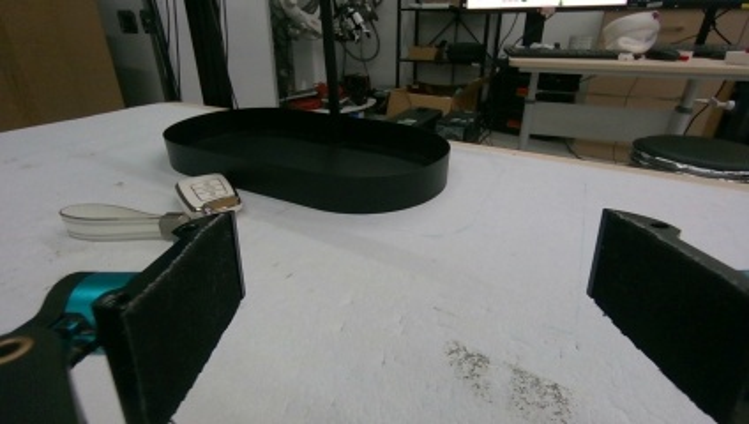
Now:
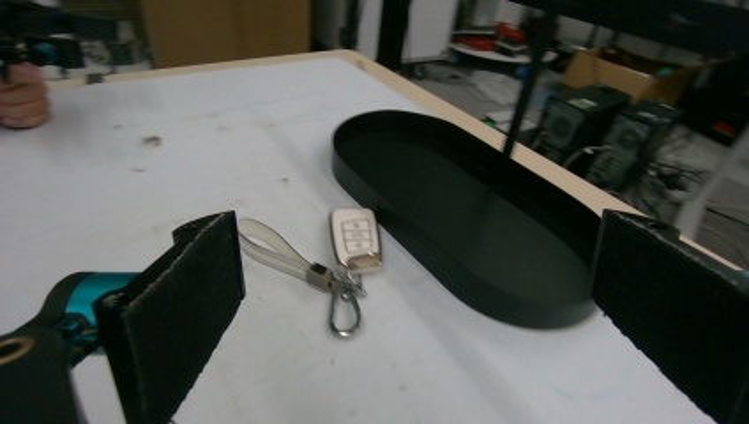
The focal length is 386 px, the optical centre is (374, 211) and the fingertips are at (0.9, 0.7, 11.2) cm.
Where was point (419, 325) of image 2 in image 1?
[293, 235]
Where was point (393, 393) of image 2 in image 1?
[280, 281]
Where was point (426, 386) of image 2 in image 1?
[312, 267]
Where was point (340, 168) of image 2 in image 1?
[178, 154]
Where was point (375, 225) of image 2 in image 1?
[227, 182]
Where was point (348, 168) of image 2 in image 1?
[188, 147]
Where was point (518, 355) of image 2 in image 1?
[390, 227]
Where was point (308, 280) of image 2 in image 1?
[164, 233]
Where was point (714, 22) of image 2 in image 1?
out of view
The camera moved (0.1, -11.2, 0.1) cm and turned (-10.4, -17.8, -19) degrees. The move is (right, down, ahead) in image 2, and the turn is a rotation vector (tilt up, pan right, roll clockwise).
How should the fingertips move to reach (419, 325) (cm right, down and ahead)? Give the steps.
In image 1: (293, 235)
Lens distortion: small
Without the rotation = (293, 235) rotated by (10.4, 17.8, 19) degrees = (420, 158)
Disparity in y = 158 - 325 = -167 px
Pixels from centre = 158 - 211 = -53 px
Depth = (focal length · move down - pixels from centre · move ahead) / disparity = (386 · (-11.2) - (-53) · 0.1) / (-167) = (-4323.2 - (-5.3)) / (-167) = -4317.9 / (-167) = 25.9 cm
Right of the camera = (x - centre x) · depth / focal length = (419 - 374) · 25.9 / 386 = 3.0 cm
Down from the camera = (y - centre y) · depth / focal length = (325 - 211) · 25.9 / 386 = 7.6 cm
Offset = (right, down, depth) - fingertips = (3.0, 7.6, 25.9) - (0.9, 0.7, 11.2) = (2.1, 6.9, 14.7) cm
If I closed now, would that point be between the fingertips? no
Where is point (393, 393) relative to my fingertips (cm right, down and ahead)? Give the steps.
In image 1: (280, 281)
Lens distortion: small
Without the rotation = (280, 281) rotated by (10.4, 17.8, 19) degrees = (395, 196)
Disparity in y = 196 - 393 = -197 px
Pixels from centre = 196 - 211 = -15 px
Depth = (focal length · move down - pixels from centre · move ahead) / disparity = (386 · (-11.2) - (-15) · 0.1) / (-197) = (-4323.2 - (-1.5)) / (-197) = -4321.7 / (-197) = 21.9 cm
Right of the camera = (x - centre x) · depth / focal length = (393 - 374) · 21.9 / 386 = 1.1 cm
Down from the camera = (y - centre y) · depth / focal length = (393 - 211) · 21.9 / 386 = 10.3 cm
Offset = (right, down, depth) - fingertips = (1.1, 10.3, 21.9) - (0.9, 0.7, 11.2) = (0.2, 9.6, 10.7) cm
If I closed now, would that point be between the fingertips? no
